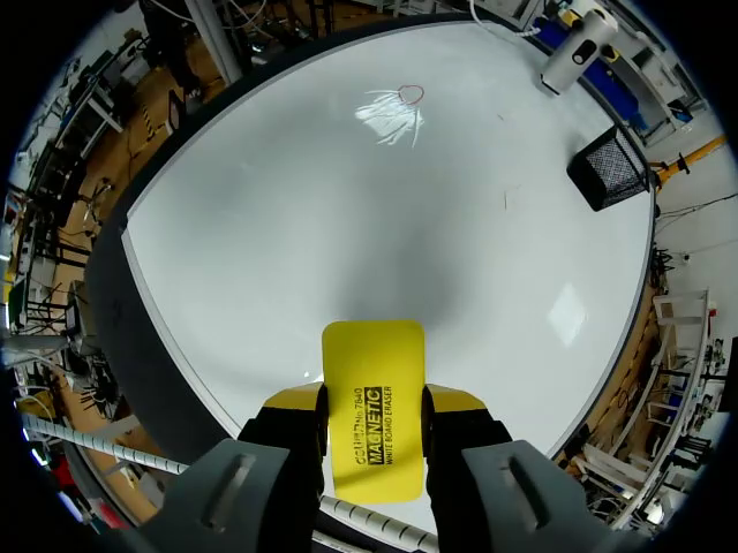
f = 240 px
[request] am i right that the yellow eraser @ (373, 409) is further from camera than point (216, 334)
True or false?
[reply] false
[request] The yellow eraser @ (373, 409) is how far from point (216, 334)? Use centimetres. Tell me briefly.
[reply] distance from point (216, 334) to the yellow eraser @ (373, 409) is roughly 16.1 centimetres
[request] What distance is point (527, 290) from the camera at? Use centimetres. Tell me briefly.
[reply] Along the camera's viewing axis, point (527, 290) is 19.6 centimetres out.
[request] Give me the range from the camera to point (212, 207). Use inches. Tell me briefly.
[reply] Point (212, 207) has a depth from the camera of 7.5 inches.
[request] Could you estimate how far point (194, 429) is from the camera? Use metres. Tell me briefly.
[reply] Seen from the camera, point (194, 429) lies at a depth of 0.164 metres.
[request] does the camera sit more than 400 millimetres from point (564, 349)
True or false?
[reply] false
